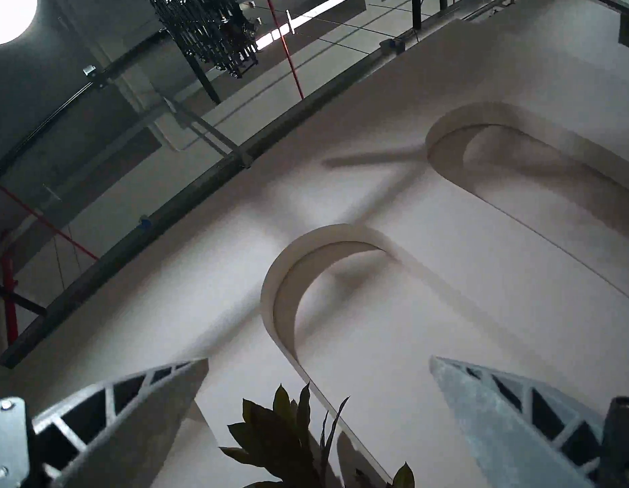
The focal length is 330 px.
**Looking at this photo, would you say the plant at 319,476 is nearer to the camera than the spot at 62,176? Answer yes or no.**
Yes

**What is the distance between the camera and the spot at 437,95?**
Close to 7.3 feet.

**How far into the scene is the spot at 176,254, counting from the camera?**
It's about 6.9 feet away.

